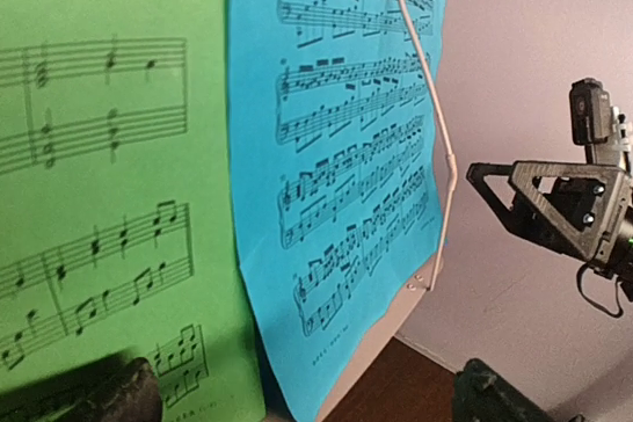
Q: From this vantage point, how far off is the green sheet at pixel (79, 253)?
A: 7.5 cm
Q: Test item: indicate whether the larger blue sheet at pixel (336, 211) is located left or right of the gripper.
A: right
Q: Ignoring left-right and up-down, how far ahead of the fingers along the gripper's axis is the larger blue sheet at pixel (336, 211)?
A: 7.9 cm
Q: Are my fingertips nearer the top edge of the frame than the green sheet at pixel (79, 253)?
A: no
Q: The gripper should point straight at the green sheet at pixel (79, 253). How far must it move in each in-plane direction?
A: left 5.0 cm, up 4.2 cm
